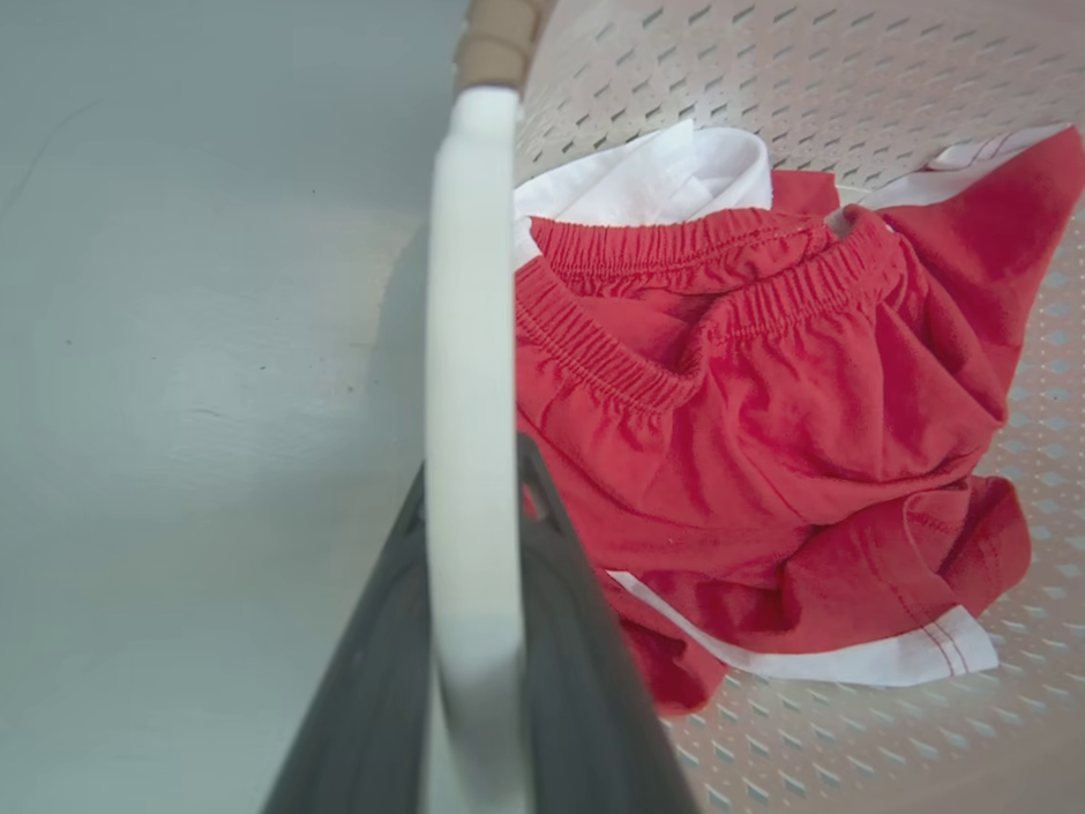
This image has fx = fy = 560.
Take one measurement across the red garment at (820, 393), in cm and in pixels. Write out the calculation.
Actual size ~ 17.2 cm
Edges: (785, 181), (862, 642)
Size in pixels = sqrt((862 - 785)**2 + (642 - 181)**2) = 467 px
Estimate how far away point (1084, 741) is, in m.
0.173
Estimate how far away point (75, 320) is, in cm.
20.2
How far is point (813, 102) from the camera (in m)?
0.178
